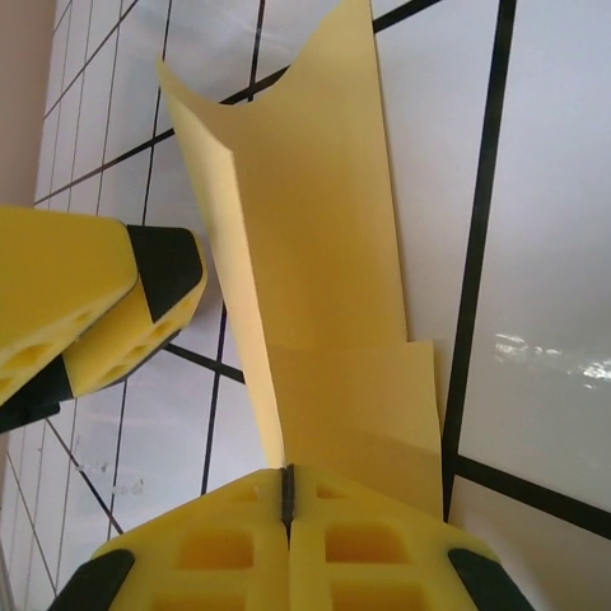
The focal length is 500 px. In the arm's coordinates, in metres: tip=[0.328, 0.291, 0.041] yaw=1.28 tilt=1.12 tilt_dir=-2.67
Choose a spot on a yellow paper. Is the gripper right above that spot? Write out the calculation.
Yellow paper: at (288, 168)
Going straight down, the gripper lands at: (376, 488)
Offset right in the picture ≈ -0.015 m
Offset up in the picture ≈ 0.078 m
Picture right, in the arm's axes = (cos(yaw), sin(yaw)) = (cos(1.28), sin(1.28)) = (0.287, 0.958)
Picture up, in the arm's axes = (-sin(yaw), cos(yaw)) = (-0.958, 0.287)
Move = offset right × picture right + offset up × picture up = -0.015 × (0.287, 0.958) + 0.078 × (-0.958, 0.287) = (-0.079, 0.008) m
Goal = tip + move = (0.328, 0.291) + (-0.079, 0.008) = (0.249, 0.299) m
Length of the move = √((-0.079)² + 0.008²) = 0.079 m
Lined up (within 0.02 m)? 0.079 ≥ 0.02, so no
